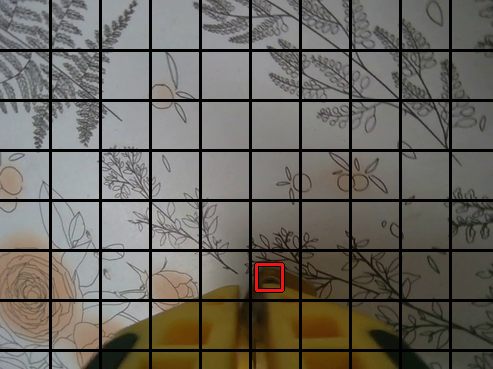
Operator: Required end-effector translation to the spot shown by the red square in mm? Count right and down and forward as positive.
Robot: +6, -4, +4
